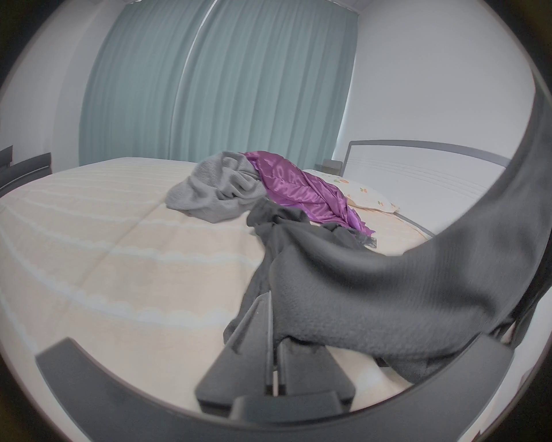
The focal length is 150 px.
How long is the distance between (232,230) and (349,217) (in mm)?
275

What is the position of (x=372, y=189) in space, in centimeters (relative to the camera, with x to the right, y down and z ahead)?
(52.7, -17.2, 71.8)

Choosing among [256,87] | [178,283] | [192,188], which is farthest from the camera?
[256,87]

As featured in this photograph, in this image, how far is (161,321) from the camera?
0.084 metres

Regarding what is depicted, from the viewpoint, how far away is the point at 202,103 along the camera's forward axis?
1.094 metres

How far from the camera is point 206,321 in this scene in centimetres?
9.8

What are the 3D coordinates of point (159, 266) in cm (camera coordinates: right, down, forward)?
(-12.4, 4.8, 13.1)

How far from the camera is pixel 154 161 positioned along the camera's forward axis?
825 millimetres

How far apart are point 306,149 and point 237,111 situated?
0.796m

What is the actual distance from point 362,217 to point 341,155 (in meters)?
1.080

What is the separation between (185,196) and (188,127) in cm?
142.4

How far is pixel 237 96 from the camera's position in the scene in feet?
3.681

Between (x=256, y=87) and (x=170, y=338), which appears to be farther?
(x=256, y=87)

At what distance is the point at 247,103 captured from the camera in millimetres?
1167

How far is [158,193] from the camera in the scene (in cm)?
30.3

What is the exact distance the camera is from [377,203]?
0.679 m

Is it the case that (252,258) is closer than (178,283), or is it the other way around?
(178,283)

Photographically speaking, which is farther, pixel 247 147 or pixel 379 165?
pixel 247 147

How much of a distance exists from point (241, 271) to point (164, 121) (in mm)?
1747

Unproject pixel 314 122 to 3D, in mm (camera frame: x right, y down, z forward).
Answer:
(409, -1024, 1347)

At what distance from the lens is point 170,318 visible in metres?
0.090

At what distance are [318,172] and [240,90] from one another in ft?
3.547

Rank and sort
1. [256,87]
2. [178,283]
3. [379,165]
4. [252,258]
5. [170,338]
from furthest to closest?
1. [256,87]
2. [379,165]
3. [252,258]
4. [178,283]
5. [170,338]
